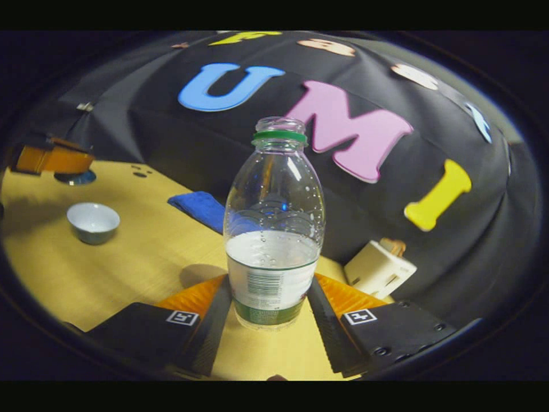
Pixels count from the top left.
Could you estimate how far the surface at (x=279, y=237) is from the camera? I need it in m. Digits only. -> 0.100
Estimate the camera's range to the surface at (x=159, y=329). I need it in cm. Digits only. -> 5.2
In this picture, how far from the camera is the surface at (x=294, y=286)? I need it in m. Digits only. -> 0.108
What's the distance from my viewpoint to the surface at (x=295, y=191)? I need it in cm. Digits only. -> 10.1
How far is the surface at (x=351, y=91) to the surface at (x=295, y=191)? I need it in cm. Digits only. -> 66.6
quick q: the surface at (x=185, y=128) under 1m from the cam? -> yep
